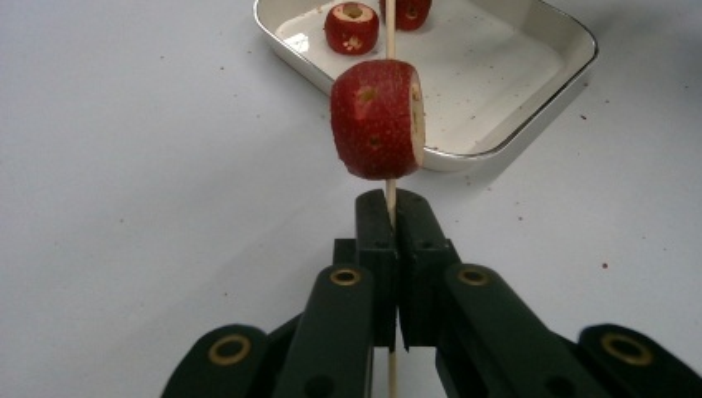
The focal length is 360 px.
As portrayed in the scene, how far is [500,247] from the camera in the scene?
14.4 centimetres

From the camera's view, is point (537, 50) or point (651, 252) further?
point (537, 50)

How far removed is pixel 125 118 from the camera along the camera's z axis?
0.162m

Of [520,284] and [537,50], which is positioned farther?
[537,50]

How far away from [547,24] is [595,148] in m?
0.089

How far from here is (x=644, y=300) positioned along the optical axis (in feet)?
0.450

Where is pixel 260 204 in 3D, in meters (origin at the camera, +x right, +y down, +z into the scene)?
(-0.036, 0.002, 0.145)

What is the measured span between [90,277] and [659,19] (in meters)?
0.373

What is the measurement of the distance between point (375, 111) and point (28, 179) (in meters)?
0.148

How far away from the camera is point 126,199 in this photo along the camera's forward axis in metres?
0.140

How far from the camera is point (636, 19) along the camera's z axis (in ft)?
0.832

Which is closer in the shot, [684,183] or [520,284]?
[520,284]

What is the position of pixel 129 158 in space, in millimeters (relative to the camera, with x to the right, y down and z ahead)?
(-94, -17, 151)

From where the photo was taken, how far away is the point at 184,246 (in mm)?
132

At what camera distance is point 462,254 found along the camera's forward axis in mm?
141

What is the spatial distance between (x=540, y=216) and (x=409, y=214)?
3.73 inches

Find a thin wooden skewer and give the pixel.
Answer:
(391, 38)

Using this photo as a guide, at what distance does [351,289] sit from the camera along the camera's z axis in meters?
0.067
